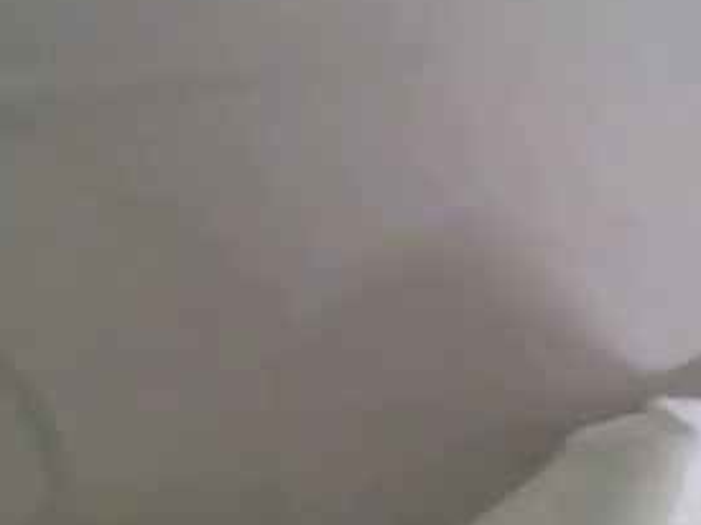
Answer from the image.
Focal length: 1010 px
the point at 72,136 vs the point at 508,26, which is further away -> The point at 508,26, I'd say.
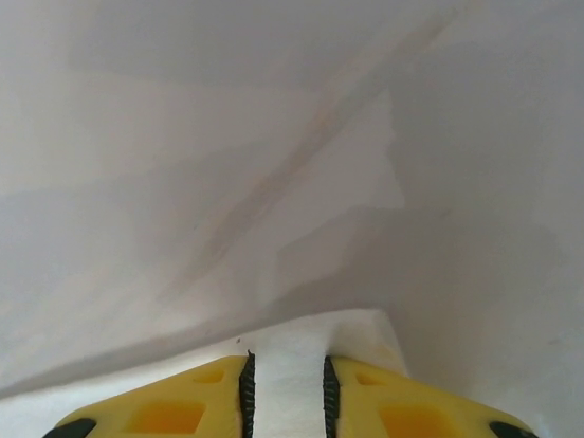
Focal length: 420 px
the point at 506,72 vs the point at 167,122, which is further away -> The point at 167,122, I'd say.
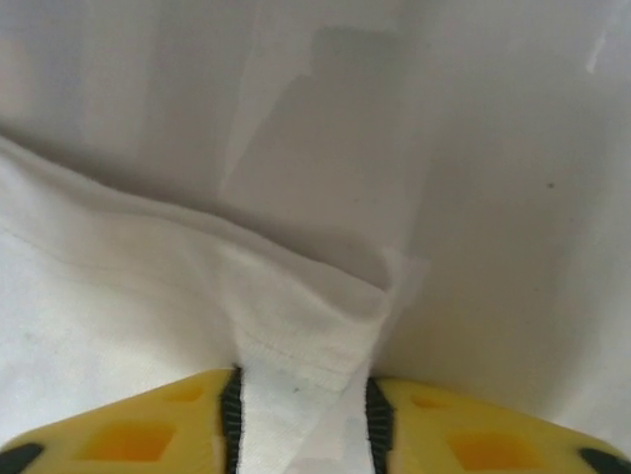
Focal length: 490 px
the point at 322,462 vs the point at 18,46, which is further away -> The point at 322,462, I'd say.
